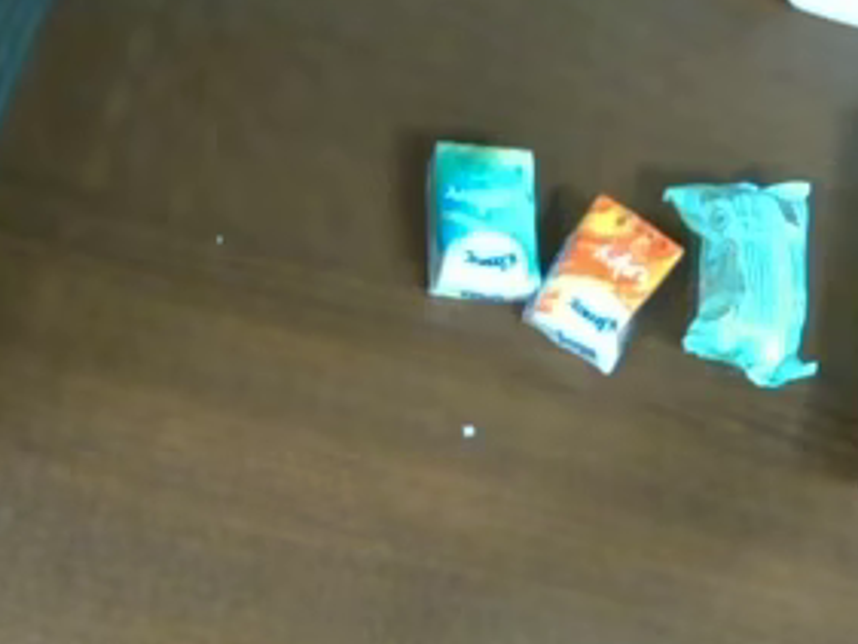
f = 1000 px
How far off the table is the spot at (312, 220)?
Approx. 0.0 cm
